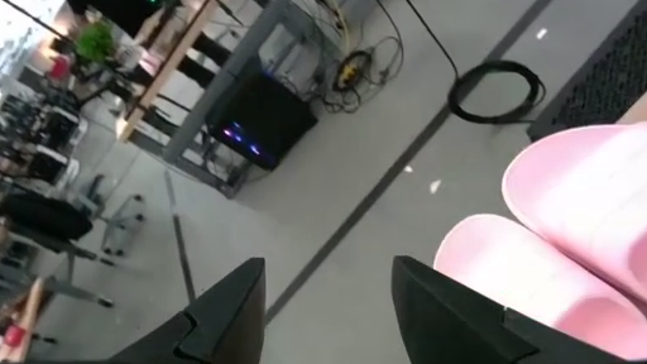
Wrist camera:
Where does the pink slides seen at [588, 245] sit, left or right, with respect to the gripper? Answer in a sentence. With the gripper as reference, the pink slides seen at [588, 245] sits to the right.
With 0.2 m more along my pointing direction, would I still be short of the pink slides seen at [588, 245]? no
